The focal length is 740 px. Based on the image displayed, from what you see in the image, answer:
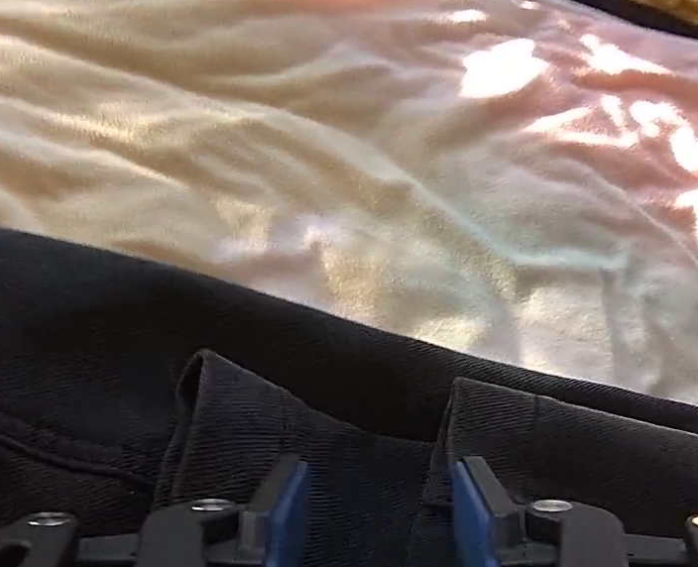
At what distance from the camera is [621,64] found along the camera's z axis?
43.3 cm

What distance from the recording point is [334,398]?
22.3 centimetres

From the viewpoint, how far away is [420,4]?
1.345 feet

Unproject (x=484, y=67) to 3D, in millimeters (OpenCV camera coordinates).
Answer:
(74, -119, 389)

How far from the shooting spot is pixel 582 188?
0.349 m

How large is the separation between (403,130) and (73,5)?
18.2cm

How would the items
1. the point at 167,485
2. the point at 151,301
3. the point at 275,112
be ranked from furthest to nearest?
1. the point at 275,112
2. the point at 151,301
3. the point at 167,485

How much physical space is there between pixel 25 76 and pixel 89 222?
98 mm

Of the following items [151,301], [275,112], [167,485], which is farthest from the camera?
[275,112]

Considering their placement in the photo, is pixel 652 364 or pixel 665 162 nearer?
pixel 652 364

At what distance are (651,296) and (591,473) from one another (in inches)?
6.06

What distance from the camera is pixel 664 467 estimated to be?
189 mm

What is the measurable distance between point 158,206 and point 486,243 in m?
0.139

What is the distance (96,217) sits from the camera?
27.3 cm

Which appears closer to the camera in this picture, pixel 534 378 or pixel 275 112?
pixel 534 378

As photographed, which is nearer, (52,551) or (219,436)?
(52,551)

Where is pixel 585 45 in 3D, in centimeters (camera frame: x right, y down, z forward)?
(15.1, -15.4, 44.1)

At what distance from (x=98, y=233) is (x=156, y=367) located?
0.287ft

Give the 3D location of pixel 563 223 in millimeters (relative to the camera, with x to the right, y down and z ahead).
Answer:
(100, -28, 333)

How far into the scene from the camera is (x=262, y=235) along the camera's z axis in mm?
289

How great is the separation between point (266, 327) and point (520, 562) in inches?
5.40

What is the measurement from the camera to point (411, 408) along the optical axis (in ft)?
0.750

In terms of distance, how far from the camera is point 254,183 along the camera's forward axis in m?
0.305
